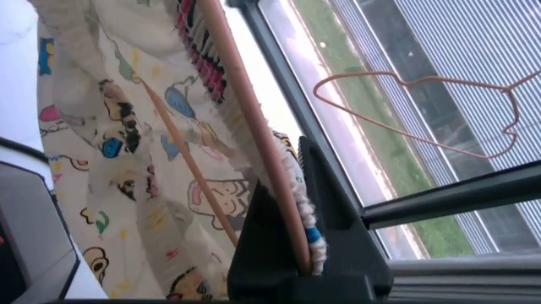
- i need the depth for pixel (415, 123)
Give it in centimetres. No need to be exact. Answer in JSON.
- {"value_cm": 124}
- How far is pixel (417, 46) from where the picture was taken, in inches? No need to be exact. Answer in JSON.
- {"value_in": 45}
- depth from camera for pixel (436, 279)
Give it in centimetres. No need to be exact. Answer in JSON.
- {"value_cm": 105}
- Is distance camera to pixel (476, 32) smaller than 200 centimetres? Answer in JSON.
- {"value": true}
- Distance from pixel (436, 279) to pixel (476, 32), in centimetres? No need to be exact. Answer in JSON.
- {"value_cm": 94}
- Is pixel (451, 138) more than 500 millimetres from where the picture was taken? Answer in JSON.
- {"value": true}
